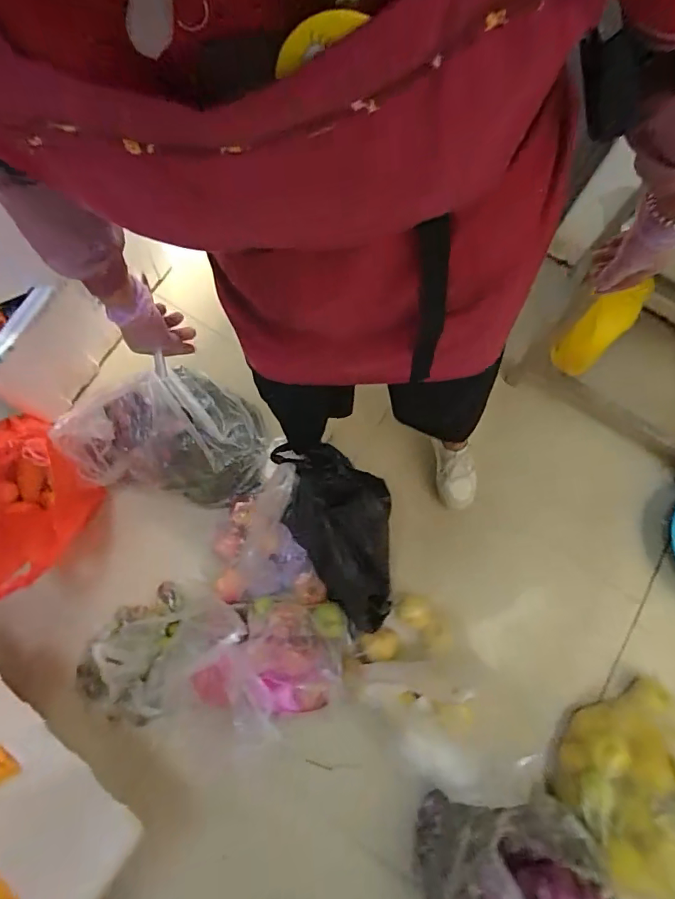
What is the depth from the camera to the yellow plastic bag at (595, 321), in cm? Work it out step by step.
Edges: (651, 278), (559, 371)
Physical size parallel to the image plane ≈ 30.8 cm
Size in pixels = √((651 - 559)² + (371 - 278)²) = 131 px
Focal length ≈ 470 px
Distance from the camera = focal length × physical size / size in pixels = 470 × 30.8 / 131 = 110.5 cm
